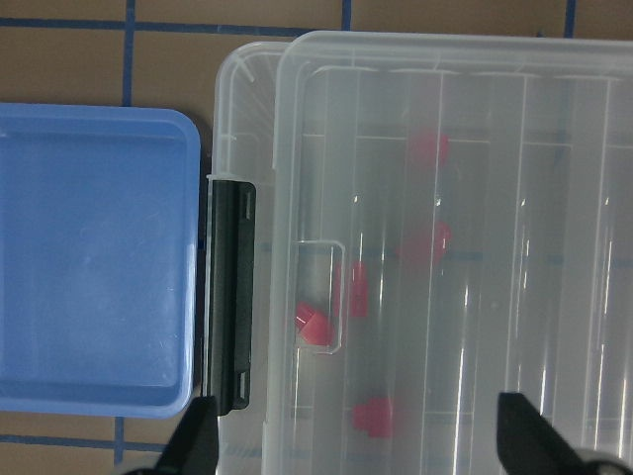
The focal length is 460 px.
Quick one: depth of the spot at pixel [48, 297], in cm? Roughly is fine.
52 cm.
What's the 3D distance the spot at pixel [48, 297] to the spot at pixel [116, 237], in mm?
104 mm.
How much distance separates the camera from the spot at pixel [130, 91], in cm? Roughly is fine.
51 cm.
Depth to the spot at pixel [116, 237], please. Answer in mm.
514 mm.
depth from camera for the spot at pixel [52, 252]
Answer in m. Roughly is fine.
0.52 m.
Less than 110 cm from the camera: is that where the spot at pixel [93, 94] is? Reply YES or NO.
YES.
